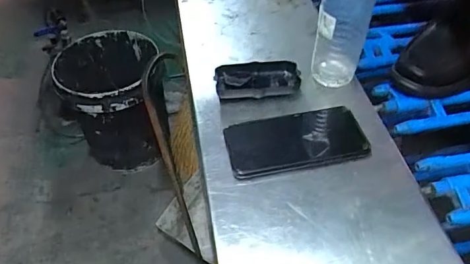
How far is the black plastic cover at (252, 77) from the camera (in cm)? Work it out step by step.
Endpoints: (215, 81), (300, 77)
True size ≈ 11.4 cm
Size in the image = √((300 - 215)² + (81 - 77)²) = 85 px
Focal length ≈ 400 px
Depth = focal length × true size / size in the image = 400 × 11.4 / 85 = 53.6 cm
